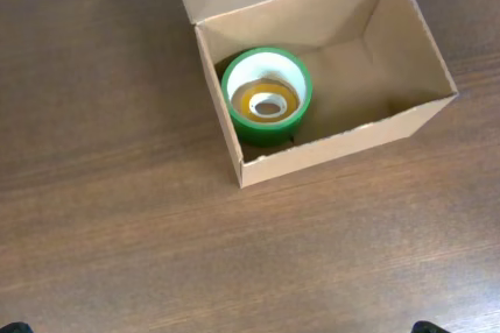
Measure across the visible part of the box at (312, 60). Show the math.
Physical size ≈ 19.7 cm
Edge pixels: (211, 92), (425, 26)
Size in the image = √((425 - 211)² + (92 - 26)²) = 224 px
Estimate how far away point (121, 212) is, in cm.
41.6
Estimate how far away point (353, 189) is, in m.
0.404
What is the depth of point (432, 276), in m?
0.383
